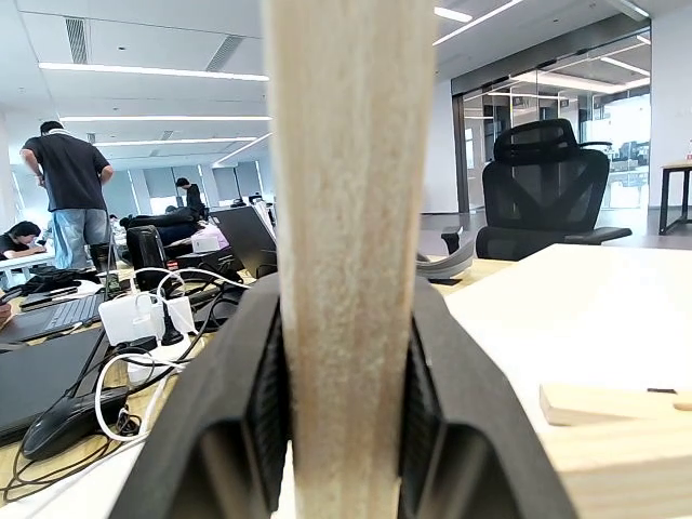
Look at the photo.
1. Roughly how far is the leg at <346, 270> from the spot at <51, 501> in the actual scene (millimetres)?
About 439 mm.
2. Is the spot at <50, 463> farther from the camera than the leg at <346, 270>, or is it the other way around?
The spot at <50, 463>.
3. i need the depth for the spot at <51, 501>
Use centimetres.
About 31 cm.
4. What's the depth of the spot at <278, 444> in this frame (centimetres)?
About 6 cm.
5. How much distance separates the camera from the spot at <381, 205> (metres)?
About 0.05 m.
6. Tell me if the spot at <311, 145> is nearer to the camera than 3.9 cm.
Nope.
